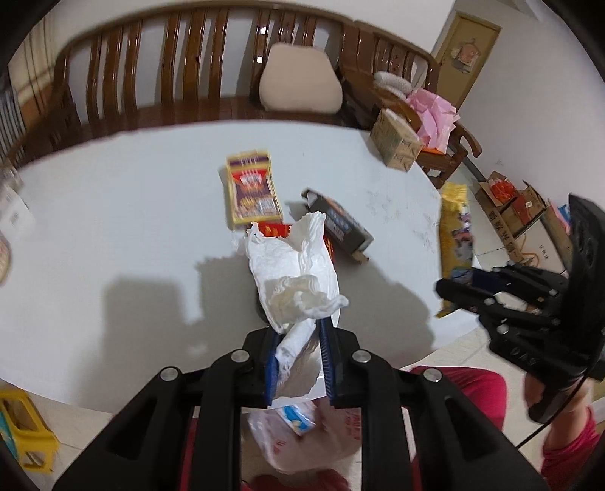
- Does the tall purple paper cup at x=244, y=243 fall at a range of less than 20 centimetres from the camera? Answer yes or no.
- There isn't a tall purple paper cup in this view.
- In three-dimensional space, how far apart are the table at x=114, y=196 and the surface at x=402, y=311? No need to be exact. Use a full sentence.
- The table at x=114, y=196 and the surface at x=402, y=311 sit about 43 centimetres from each other.
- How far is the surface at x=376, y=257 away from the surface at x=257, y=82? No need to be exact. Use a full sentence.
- The distance separating the surface at x=376, y=257 and the surface at x=257, y=82 is roughly 106 centimetres.
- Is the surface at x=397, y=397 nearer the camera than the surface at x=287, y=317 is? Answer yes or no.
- Yes
